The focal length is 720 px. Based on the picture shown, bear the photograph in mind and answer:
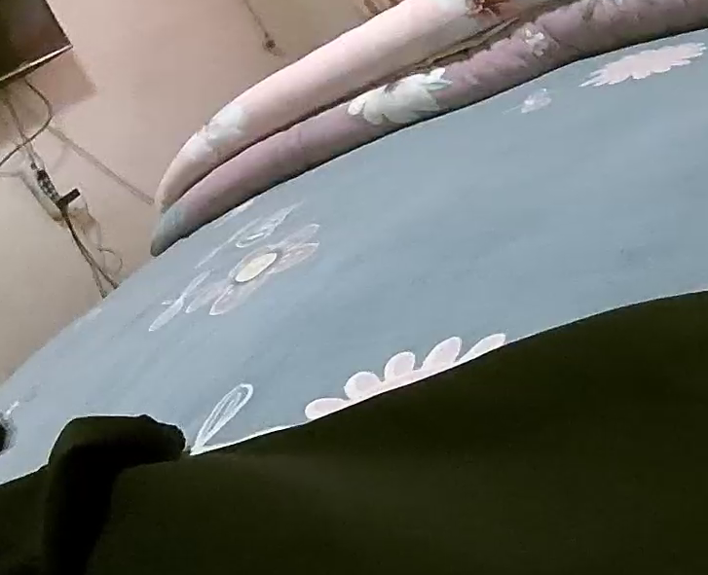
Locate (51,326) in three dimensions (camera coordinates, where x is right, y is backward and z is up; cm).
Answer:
(-82.1, -186.1, -7.2)

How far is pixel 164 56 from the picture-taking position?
2.364m

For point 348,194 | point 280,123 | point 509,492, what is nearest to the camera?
point 509,492

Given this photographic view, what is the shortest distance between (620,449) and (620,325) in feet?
0.155

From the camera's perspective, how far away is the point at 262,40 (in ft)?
8.913

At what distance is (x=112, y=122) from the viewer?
2.162 meters

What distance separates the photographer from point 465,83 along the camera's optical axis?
107.1 centimetres

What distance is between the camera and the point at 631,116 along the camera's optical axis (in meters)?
0.576

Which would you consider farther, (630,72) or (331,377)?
(630,72)

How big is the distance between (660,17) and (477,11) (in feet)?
0.890

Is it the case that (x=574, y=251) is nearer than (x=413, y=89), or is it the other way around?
(x=574, y=251)

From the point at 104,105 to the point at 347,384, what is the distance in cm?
203.9

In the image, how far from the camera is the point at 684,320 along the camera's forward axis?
0.199m

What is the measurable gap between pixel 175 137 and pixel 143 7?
522 millimetres

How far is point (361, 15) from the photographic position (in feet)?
8.915

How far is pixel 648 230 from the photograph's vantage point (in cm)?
35.7

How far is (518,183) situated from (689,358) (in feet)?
1.245

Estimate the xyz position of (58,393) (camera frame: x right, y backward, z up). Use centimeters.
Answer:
(-35.7, -82.1, -11.2)

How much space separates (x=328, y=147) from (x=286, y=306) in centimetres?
72.3

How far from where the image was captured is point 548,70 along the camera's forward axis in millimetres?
991

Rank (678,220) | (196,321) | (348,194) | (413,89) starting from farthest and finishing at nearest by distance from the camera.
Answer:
(413,89) → (348,194) → (196,321) → (678,220)

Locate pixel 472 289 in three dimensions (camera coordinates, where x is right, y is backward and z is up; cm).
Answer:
(6.7, -40.9, 0.0)

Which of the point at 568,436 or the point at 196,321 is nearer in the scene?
the point at 568,436
